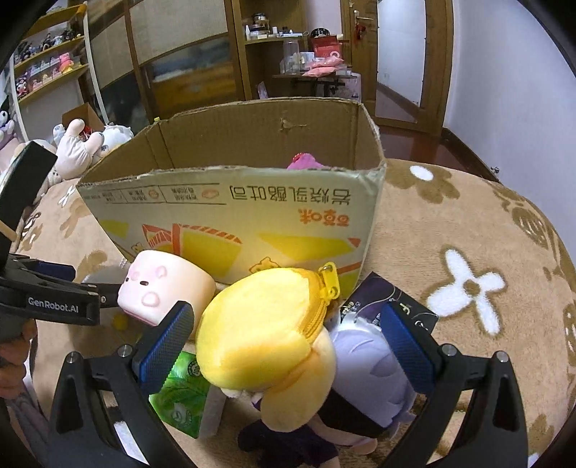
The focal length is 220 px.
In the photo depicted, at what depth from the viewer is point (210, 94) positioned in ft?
3.580

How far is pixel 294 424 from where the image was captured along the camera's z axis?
0.065 metres

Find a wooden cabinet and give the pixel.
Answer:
(274, 47)

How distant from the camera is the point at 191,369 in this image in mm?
106

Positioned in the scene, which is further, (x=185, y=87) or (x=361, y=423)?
(x=185, y=87)

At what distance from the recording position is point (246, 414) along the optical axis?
0.110m

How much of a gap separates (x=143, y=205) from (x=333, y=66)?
40.04 inches

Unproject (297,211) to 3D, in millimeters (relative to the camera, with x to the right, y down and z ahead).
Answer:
(5, -13, 106)

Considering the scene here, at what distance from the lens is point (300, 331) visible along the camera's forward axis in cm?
8.1

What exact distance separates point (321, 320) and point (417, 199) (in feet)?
0.700

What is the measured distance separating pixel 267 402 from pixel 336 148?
0.222 m

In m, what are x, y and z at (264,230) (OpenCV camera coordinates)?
(-0.012, -0.005, 0.121)

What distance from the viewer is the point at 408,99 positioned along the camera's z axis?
4.521 ft

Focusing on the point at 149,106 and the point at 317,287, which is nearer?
the point at 317,287

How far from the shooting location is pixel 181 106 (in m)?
1.151

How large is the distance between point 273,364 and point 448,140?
2137 millimetres

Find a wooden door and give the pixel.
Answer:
[360, 47]

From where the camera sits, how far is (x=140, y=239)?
0.160m

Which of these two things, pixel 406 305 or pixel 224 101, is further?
pixel 224 101
